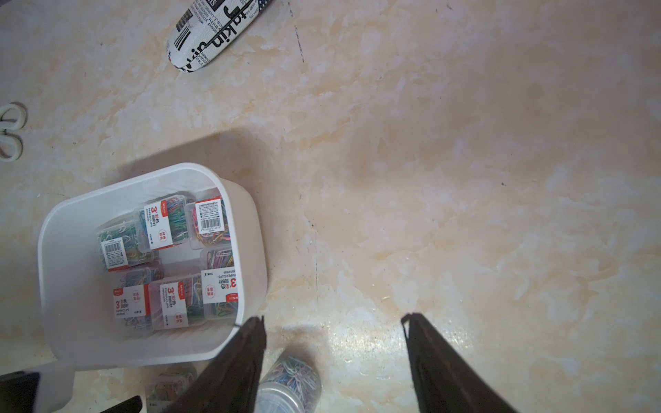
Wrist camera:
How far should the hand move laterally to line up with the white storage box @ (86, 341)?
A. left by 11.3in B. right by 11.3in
A
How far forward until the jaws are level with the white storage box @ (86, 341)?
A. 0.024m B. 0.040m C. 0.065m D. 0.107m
D
